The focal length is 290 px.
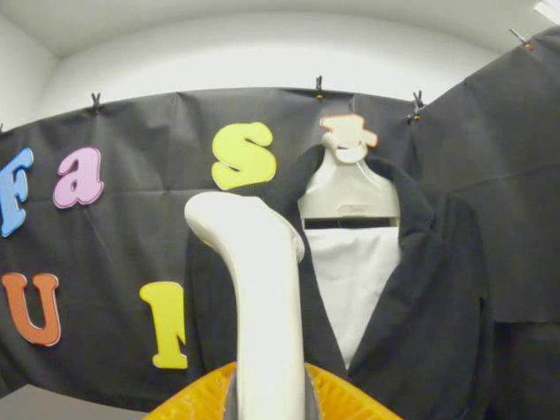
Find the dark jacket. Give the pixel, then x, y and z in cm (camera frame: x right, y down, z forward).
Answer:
(429, 309), at (17.7, 12.7, 28.4)

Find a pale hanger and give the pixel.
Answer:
(347,189)

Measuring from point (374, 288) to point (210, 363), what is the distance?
22.4cm

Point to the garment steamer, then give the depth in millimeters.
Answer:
[262,318], 113 millimeters

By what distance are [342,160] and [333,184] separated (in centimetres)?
4.1

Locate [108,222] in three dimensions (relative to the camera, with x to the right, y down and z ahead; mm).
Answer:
(-500, 23, 732)

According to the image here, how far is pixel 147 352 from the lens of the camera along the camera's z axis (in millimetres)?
667

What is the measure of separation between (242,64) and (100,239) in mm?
819

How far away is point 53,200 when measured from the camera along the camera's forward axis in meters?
0.721

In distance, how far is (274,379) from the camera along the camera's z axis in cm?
9.2

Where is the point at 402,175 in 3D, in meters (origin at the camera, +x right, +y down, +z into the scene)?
(0.159, -0.057, 0.350)

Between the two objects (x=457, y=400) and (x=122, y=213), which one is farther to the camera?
(x=122, y=213)

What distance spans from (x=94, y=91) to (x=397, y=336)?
123.9 centimetres

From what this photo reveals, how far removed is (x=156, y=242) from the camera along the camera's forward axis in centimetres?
73.8

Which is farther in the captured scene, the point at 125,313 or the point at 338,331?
the point at 125,313

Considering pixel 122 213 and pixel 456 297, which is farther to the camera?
pixel 122 213

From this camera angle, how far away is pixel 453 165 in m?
0.665

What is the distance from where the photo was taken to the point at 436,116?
736 mm

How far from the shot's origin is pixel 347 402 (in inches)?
3.29

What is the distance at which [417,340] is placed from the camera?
0.272 metres
